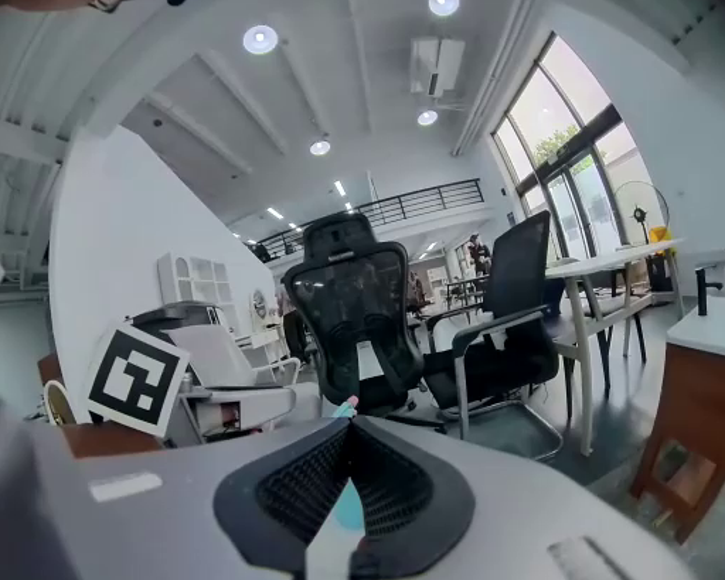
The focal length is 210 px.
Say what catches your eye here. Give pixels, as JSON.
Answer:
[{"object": "bottle", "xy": [346, 409]}]

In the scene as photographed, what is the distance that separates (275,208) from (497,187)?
19.458 ft

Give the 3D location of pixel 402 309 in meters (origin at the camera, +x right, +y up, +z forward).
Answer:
(0.171, -0.080, 0.894)

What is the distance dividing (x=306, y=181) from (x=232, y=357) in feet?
19.478

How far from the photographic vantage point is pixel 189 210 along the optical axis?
2522 mm

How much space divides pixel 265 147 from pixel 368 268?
20.882 ft

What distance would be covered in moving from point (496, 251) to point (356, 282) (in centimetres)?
74.0

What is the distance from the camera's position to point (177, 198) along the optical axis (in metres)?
2.320

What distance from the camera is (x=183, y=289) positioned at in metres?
1.962

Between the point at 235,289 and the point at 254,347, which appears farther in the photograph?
the point at 235,289

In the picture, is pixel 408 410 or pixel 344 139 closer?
pixel 408 410

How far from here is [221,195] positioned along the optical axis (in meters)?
5.583

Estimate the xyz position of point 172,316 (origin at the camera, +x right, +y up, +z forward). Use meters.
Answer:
(-0.896, -0.104, 0.790)

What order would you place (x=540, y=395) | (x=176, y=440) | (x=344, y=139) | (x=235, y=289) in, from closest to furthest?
(x=176, y=440) → (x=540, y=395) → (x=235, y=289) → (x=344, y=139)

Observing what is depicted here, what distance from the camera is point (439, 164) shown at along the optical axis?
211.70 inches

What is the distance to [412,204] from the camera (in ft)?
18.202

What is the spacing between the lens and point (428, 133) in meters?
5.192

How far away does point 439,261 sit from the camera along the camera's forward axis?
5.923m
